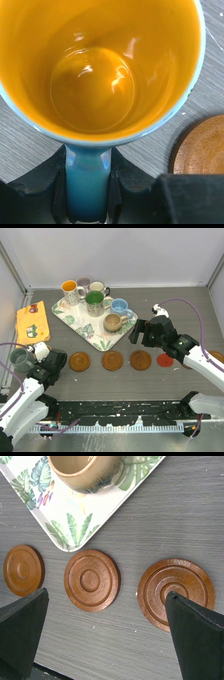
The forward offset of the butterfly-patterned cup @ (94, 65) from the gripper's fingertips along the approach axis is 1.9 inches.
